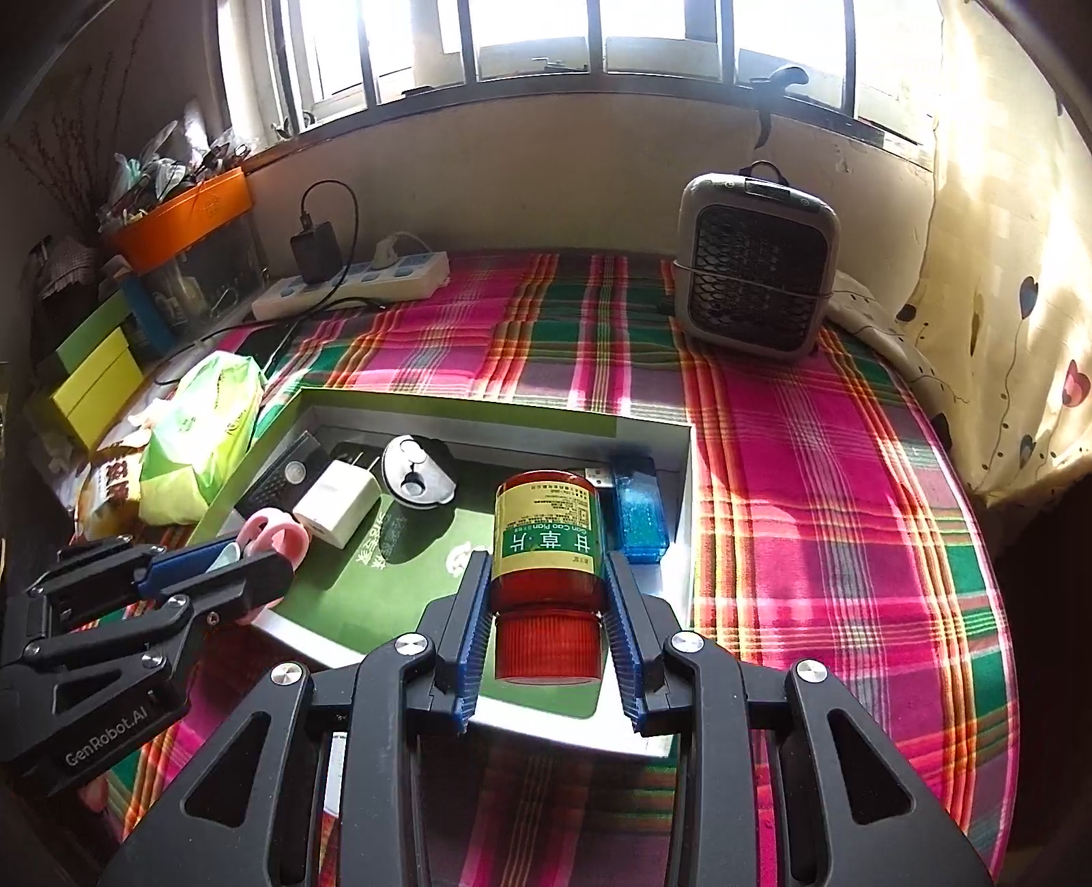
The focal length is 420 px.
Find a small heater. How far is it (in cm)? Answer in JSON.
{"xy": [756, 260], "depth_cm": 23.7}
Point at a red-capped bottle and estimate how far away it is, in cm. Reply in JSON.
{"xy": [547, 595], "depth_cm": 9.6}
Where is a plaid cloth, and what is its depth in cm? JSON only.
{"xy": [839, 549], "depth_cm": 17.7}
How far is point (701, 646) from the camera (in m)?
0.075
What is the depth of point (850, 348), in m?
0.302
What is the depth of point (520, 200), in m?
0.421
